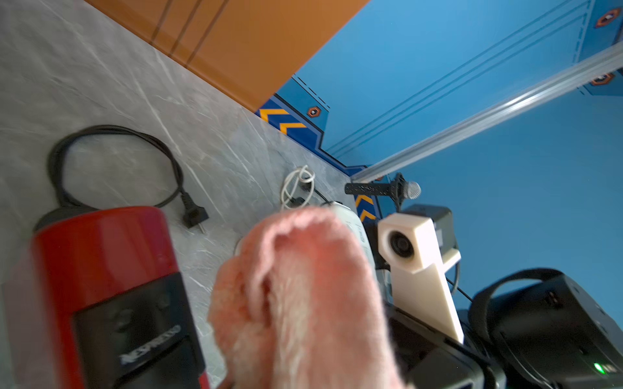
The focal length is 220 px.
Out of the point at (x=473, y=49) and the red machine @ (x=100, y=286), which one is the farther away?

the point at (x=473, y=49)

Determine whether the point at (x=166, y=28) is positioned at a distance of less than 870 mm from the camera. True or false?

true

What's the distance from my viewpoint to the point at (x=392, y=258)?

around 156 mm

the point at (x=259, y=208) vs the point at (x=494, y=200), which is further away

the point at (x=494, y=200)

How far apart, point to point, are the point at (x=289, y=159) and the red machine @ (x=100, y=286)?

around 575 mm

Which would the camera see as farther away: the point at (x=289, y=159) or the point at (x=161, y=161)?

the point at (x=289, y=159)

